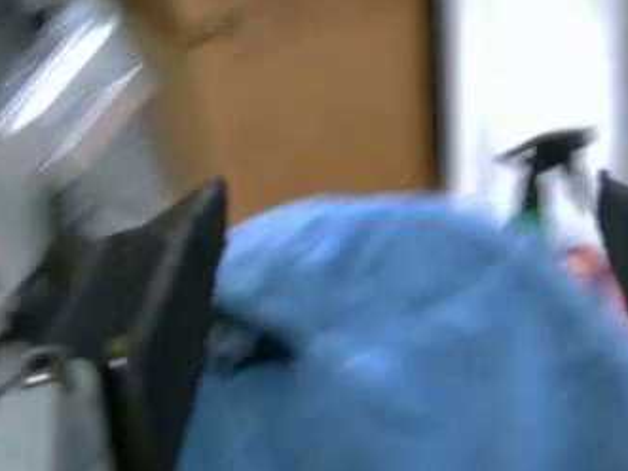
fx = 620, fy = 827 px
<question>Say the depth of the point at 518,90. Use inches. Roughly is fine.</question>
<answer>28 inches.</answer>
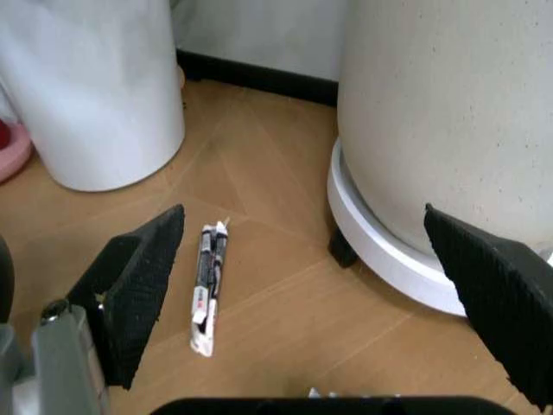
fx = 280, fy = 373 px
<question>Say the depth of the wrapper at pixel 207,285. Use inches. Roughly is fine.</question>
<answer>18 inches.</answer>
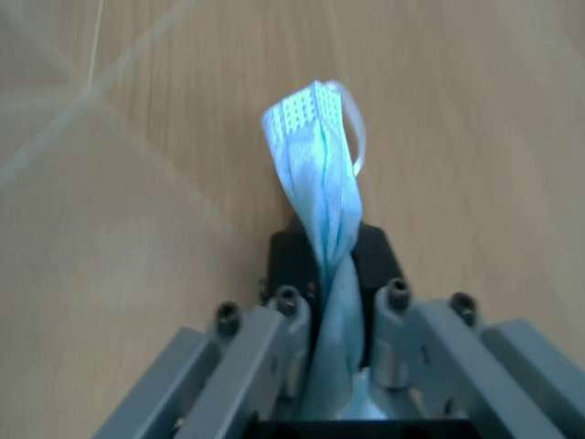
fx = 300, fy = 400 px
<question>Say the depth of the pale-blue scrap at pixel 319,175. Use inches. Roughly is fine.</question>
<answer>5 inches.</answer>
